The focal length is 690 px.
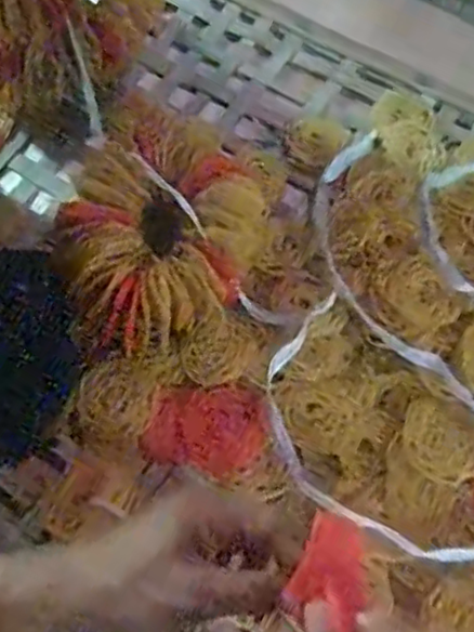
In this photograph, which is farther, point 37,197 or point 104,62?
point 37,197

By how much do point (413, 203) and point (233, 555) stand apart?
0.393m

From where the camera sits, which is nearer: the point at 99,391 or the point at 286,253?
the point at 99,391

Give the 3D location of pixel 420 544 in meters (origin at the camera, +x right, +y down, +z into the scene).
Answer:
(0.135, 0.167, 0.544)

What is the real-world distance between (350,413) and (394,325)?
0.282 ft

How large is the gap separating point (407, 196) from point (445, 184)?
3.9 centimetres

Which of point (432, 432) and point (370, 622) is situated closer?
point (370, 622)

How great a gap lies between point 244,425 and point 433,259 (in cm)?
21.9

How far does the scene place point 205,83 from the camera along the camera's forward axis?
692 millimetres

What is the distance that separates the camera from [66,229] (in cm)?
55.4

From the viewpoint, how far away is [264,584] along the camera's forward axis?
1.139 ft

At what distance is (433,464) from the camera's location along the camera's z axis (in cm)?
56.7

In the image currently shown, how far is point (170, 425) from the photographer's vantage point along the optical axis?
0.578 m

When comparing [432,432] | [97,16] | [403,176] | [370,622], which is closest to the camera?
[370,622]

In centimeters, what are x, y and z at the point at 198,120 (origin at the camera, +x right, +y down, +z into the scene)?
(-3.8, -19.7, 67.5)

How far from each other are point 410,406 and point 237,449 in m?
0.147

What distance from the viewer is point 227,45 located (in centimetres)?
70.1

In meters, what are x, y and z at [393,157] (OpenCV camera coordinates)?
(0.150, -0.153, 0.659)

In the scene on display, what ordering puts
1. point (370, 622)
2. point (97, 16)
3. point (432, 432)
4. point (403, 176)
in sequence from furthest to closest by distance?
point (403, 176), point (432, 432), point (97, 16), point (370, 622)

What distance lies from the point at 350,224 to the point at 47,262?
10.76 inches

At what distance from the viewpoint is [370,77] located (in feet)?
2.311

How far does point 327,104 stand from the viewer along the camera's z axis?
0.697 meters

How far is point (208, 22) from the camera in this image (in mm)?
705
